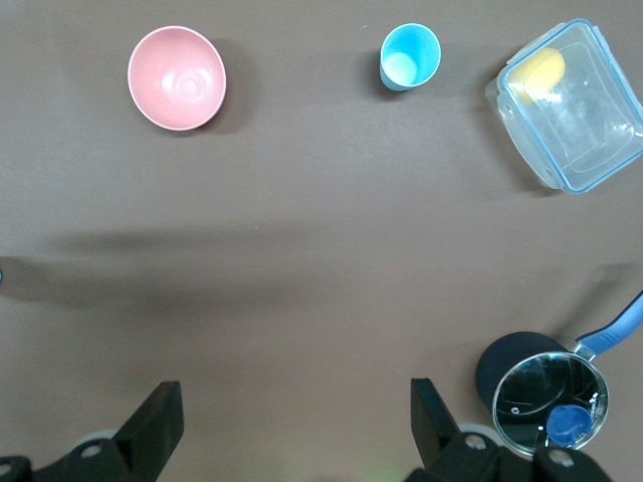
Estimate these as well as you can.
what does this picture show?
it shows a robot gripper's view of a pink bowl, a blue cup, a clear food container and a lidded dark pot on a plain greyish surface.
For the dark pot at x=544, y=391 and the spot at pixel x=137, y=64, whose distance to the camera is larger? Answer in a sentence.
It would be the dark pot at x=544, y=391.
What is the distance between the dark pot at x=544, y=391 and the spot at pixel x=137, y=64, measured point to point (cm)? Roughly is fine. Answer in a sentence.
I get 78 cm.
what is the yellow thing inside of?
the yellow thing is inside the clear container with the blue-rimmed lid.
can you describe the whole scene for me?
a few kitchen items are spread out on a plain grey-brown surface, with a pink bowl and a blue cup toward the top and a clear lidded container holding something yellow at the top right. a dark pot with a glass lid and a blue handle sits at the lower right. two black gripper fingers poke in from the bottom edge.
